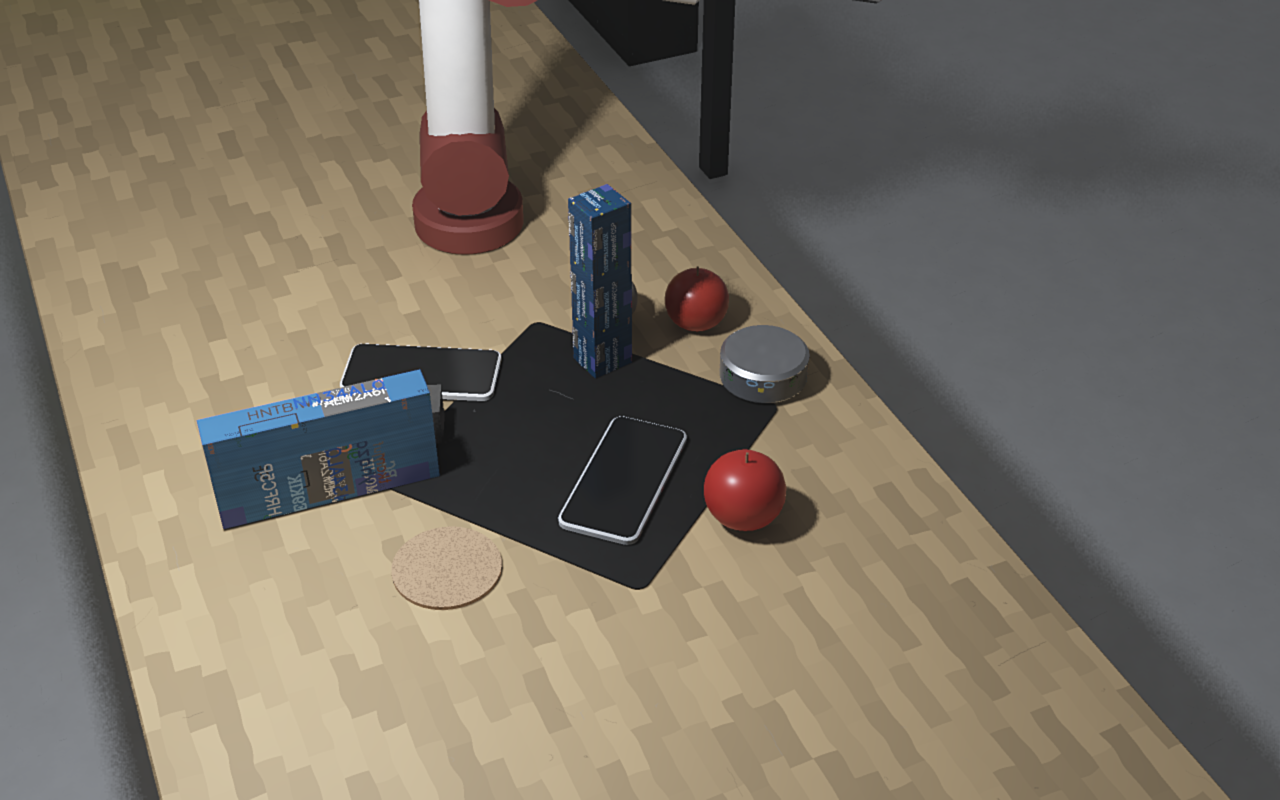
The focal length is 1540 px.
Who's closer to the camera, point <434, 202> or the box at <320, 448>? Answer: In the depth comparison of point <434, 202> and the box at <320, 448>, the closer one is the box at <320, 448>.
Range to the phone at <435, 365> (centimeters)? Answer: The distance from the camera to the phone at <435, 365> comes out to 149 centimetres.
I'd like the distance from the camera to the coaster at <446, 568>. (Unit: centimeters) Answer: The distance between the lens and the coaster at <446, 568> is 130 centimetres.
